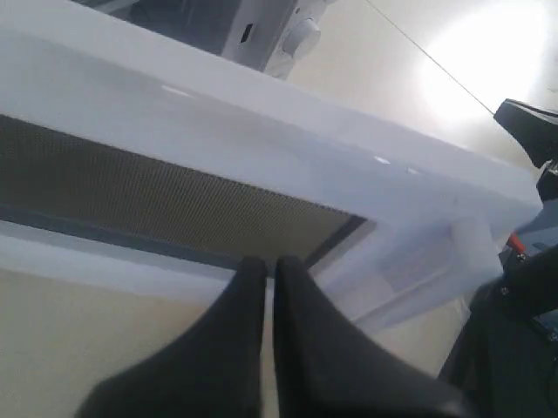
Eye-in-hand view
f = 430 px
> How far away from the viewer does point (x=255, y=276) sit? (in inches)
4.0 in.
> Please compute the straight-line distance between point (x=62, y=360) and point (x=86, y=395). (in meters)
0.032 m.
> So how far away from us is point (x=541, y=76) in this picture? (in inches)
37.6 in.
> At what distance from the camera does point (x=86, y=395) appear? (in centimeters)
31.6 cm.
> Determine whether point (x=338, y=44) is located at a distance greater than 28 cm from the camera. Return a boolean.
True
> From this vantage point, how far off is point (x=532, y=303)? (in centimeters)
48.2 cm.
